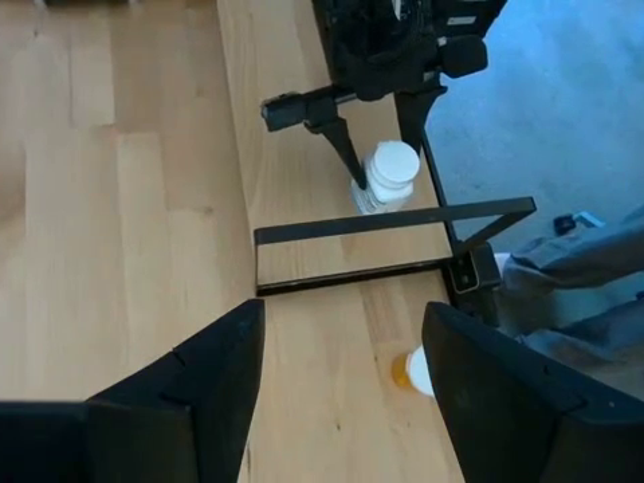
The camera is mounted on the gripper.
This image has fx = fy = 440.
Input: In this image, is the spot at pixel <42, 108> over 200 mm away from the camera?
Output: Yes.
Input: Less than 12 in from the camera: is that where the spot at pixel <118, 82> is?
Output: No.
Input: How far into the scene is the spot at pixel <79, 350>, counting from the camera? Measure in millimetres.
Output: Roughly 408 mm.
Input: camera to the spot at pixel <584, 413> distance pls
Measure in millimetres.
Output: It's about 57 mm away.
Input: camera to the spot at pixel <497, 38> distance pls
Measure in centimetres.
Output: 171.9 cm or so.
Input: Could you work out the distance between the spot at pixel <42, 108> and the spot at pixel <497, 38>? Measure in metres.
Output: Close to 1.719 m.
